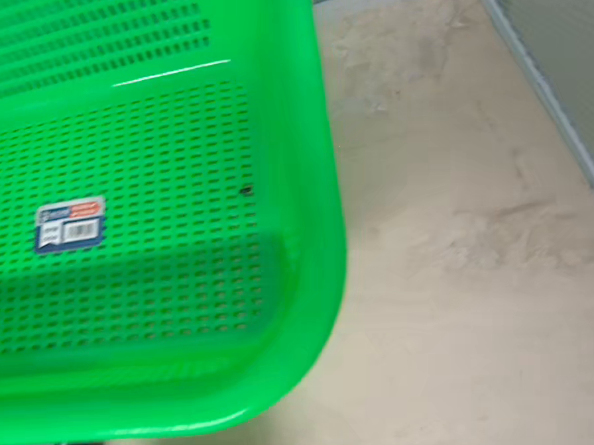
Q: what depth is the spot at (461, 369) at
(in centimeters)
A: Around 25.4 centimeters.
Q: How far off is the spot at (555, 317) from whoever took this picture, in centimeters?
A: Roughly 25.9 centimeters.
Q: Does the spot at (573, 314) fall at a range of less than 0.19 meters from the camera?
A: no
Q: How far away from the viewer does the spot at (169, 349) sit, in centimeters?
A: Around 26.6 centimeters.
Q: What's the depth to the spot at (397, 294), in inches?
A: Maybe 10.6 inches.
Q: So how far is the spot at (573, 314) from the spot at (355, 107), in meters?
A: Around 0.167 meters, point to point.
